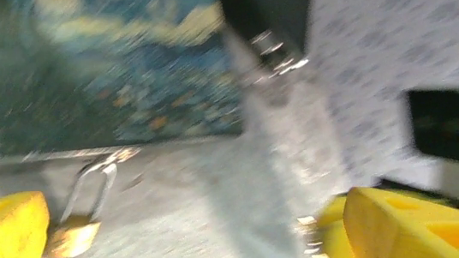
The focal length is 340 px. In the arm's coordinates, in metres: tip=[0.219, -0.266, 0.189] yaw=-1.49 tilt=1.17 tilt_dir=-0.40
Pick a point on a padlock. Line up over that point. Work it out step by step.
Padlock: pixel (76, 234)
Spot straight below the gripper: (47, 229)
Error right in the picture: about 0.050 m
Error up in the picture: about 0.005 m
Picture right, in the arm's axes = (cos(yaw), sin(yaw)) = (cos(-1.49), sin(-1.49)) = (0.081, -0.997)
Picture up, in the arm's axes = (-sin(yaw), cos(yaw)) = (0.997, 0.081)
Move = error right * picture right + error up * picture up = 0.050 * (0.081, -0.997) + 0.005 * (0.997, 0.081) = (0.009, -0.049) m
Target = tip + move = (0.219, -0.266) + (0.009, -0.049) = (0.228, -0.315) m
Distance to move = sqrt(0.009^2 + (-0.049)^2) = 0.050 m
Lined up before the move (within 0.02 m)? 0.050 >= 0.02, so no
